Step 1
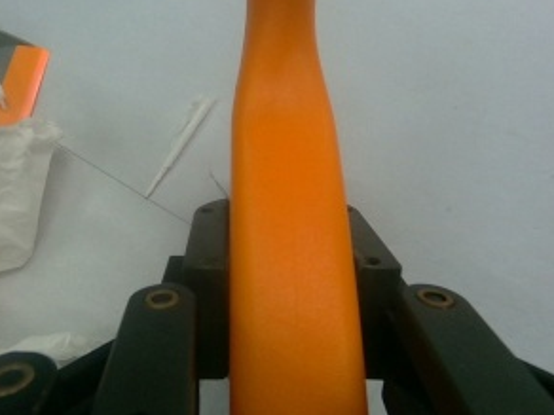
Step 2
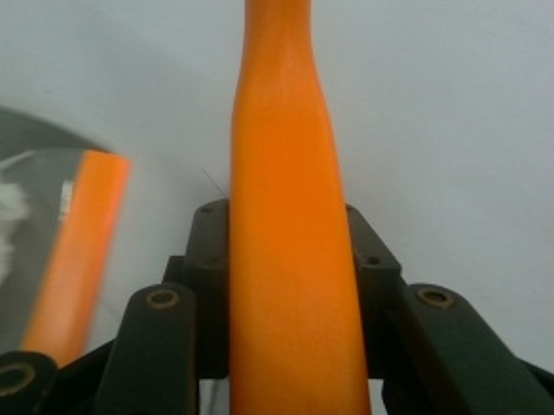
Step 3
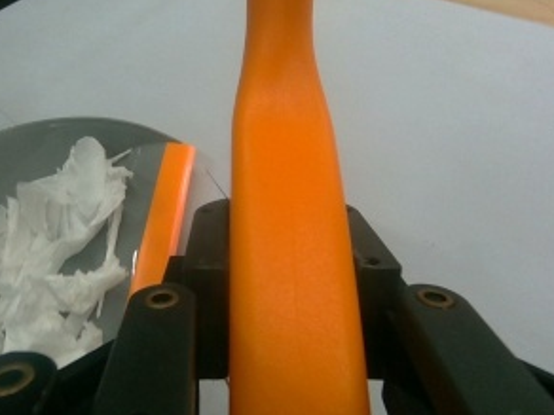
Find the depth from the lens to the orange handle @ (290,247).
Depth: 78 millimetres.

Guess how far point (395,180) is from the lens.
Depth: 242 millimetres.

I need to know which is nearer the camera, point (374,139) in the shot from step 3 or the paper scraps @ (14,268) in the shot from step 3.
Pretty sure it's the paper scraps @ (14,268) in the shot from step 3.

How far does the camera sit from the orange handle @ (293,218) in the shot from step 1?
Somewhere near 80 millimetres.

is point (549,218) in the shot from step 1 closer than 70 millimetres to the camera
no

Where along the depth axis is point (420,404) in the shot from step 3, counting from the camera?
It's 66 millimetres away.

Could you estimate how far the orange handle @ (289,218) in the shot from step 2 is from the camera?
Estimated at 81 millimetres.

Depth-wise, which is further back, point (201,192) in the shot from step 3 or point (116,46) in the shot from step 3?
Point (116,46) in the shot from step 3 is the farther one.

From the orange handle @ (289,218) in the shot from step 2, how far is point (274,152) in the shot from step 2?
16 millimetres

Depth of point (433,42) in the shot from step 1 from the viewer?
Roughly 216 millimetres.

